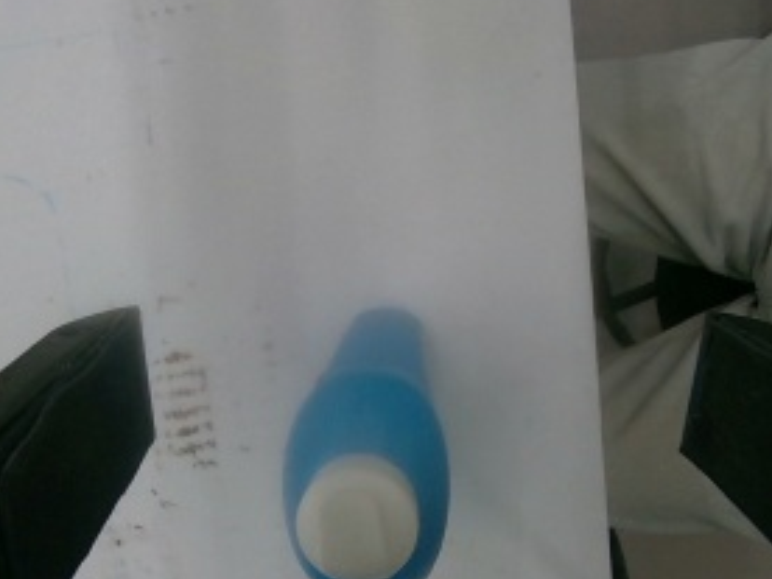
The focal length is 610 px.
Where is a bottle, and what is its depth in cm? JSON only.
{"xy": [370, 471], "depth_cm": 16.1}
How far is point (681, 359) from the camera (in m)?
0.48
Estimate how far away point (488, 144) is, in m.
0.33
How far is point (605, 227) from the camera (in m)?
0.49
